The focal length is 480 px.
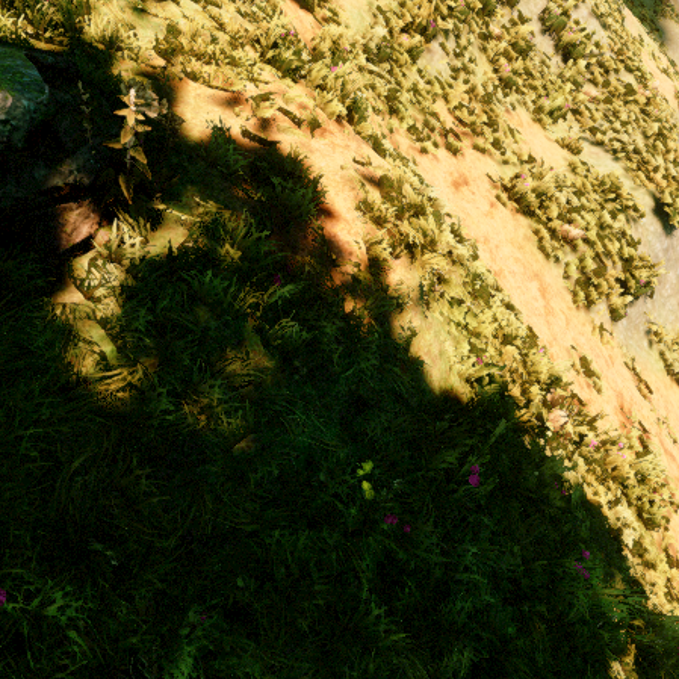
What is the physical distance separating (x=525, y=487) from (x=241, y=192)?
2.79 meters

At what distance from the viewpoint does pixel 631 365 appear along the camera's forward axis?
354 inches

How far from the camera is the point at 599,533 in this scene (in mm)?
4817

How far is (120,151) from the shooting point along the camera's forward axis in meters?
2.58

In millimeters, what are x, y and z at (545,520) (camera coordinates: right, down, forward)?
(1443, 1309, 3518)

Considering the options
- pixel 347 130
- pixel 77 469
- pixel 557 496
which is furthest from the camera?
pixel 347 130

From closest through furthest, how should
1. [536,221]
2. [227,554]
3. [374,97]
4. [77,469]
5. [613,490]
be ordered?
[77,469] < [227,554] < [613,490] < [374,97] < [536,221]

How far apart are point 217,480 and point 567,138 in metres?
10.5

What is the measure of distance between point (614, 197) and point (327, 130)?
7.85 metres

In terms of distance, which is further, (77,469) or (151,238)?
(151,238)

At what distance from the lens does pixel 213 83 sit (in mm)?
3569

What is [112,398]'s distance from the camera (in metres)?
2.13

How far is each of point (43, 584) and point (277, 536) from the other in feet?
3.12

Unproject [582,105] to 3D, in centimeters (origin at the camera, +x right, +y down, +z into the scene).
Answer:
(512, -495, 1149)

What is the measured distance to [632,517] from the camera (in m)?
5.97

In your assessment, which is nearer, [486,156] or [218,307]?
[218,307]

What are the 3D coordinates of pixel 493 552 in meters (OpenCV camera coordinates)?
(0.87, 1.24, 2.80)

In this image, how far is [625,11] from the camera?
52.5ft

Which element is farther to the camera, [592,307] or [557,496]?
[592,307]

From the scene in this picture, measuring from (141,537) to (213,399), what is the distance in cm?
68

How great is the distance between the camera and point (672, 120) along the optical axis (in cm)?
1478

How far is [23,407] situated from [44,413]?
0.30 feet

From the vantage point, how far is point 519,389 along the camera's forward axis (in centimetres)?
418
